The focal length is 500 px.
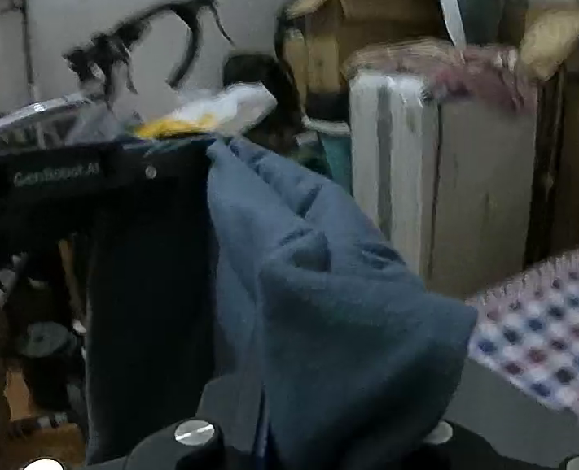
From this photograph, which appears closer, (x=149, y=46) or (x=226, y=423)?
(x=226, y=423)

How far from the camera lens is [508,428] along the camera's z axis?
0.409m

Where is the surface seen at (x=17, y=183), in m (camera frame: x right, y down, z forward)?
(-0.079, -0.014, 0.130)

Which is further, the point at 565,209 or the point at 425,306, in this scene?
the point at 565,209

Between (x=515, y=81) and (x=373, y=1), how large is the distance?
0.484 meters

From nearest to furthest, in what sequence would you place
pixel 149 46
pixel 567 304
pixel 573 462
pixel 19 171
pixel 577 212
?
pixel 573 462
pixel 19 171
pixel 567 304
pixel 577 212
pixel 149 46

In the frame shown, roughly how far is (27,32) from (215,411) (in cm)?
161.4

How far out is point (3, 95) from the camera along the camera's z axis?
4.429ft

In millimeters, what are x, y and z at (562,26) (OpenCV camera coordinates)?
(712, -540, 1088)

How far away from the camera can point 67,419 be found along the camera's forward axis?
1050 millimetres

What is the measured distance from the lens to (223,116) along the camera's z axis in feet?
4.267

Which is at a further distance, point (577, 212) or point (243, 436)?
point (577, 212)

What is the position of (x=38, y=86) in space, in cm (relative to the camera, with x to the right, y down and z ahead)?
(-80.3, -45.9, 140.2)

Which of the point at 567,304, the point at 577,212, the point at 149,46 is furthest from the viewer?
the point at 149,46

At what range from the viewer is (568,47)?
1.066m

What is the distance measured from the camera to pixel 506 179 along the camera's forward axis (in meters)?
1.154

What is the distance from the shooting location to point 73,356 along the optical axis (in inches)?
44.82

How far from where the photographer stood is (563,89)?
1.165 m

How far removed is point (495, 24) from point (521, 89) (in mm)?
258

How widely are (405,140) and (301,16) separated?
0.612m

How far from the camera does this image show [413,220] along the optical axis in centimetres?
114.1

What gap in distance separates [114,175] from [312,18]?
137.9cm

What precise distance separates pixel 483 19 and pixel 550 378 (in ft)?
3.344
